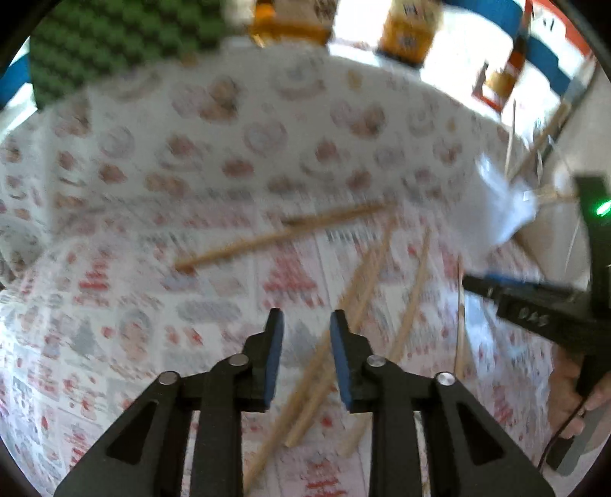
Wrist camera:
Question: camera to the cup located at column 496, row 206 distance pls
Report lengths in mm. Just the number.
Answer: 179

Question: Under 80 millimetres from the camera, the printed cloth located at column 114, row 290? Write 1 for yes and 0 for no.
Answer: 0

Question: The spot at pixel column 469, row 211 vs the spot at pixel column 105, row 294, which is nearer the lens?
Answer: spot at pixel column 105, row 294

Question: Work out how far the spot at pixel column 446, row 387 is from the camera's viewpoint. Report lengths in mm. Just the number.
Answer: 59

